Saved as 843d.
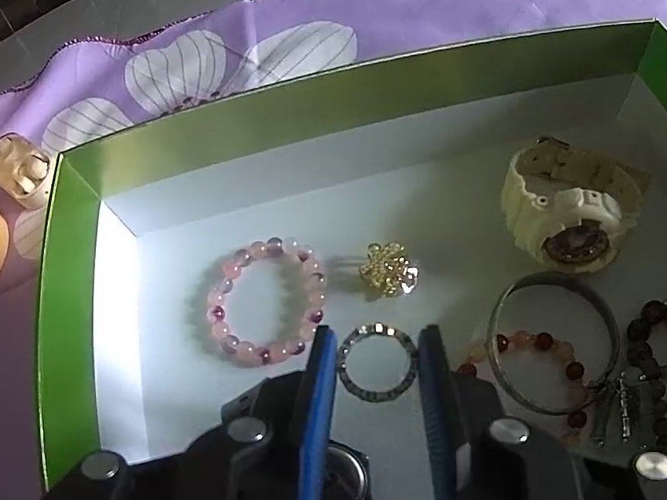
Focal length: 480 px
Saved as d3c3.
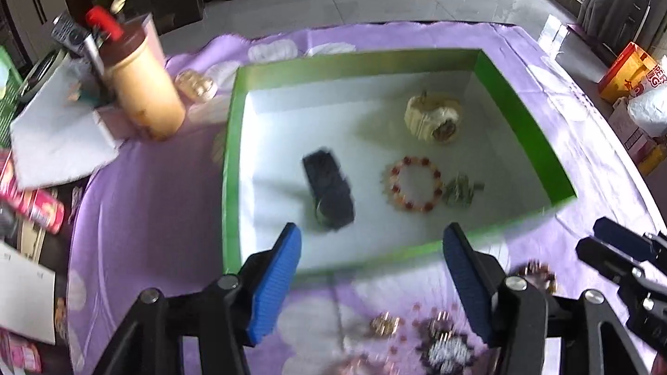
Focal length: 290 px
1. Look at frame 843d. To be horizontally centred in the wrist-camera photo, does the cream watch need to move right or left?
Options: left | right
left
